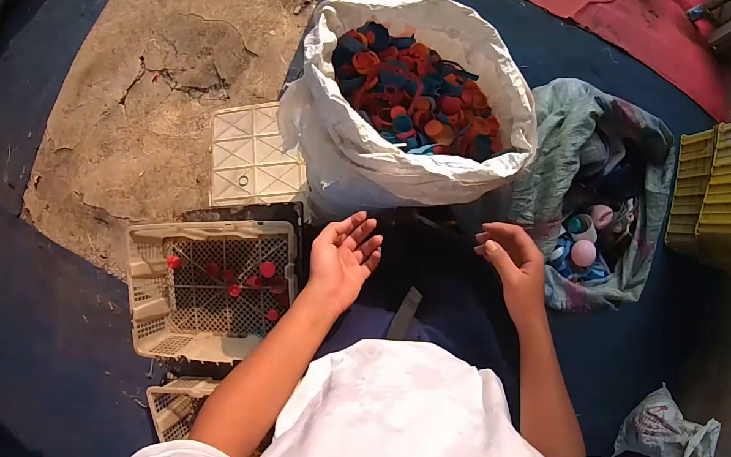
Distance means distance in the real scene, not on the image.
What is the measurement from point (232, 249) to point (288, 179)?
0.933 feet

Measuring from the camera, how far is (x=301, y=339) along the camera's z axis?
455mm

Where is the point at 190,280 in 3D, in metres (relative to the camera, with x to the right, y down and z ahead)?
(-0.520, 0.152, 1.022)

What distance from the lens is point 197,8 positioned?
146.9 cm

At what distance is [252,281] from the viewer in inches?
39.48

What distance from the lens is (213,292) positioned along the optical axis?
102.0 cm

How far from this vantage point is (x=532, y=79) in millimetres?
1528

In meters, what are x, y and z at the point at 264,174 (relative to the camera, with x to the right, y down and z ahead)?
(-0.317, -0.172, 1.144)

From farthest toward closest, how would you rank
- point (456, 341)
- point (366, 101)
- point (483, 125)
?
point (483, 125) → point (366, 101) → point (456, 341)

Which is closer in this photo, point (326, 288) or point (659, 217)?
point (326, 288)

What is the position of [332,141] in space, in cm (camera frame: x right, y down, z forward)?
(-4.9, -13.1, 55.8)

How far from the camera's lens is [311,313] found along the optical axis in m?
0.467

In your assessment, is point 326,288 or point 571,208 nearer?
point 326,288

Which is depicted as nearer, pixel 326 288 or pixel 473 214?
pixel 326 288

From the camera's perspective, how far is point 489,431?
27.4 centimetres

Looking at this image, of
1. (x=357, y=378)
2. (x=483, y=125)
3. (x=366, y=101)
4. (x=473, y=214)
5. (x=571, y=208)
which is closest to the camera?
(x=357, y=378)

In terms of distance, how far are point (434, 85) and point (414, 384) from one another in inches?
20.42

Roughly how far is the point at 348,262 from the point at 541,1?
182.6cm

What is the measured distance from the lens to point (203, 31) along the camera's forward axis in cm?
148.1

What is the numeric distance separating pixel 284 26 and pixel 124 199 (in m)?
1.066

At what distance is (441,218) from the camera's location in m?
1.044

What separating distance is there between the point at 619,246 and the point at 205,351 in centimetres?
112.4

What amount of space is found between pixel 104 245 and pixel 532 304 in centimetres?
182.4
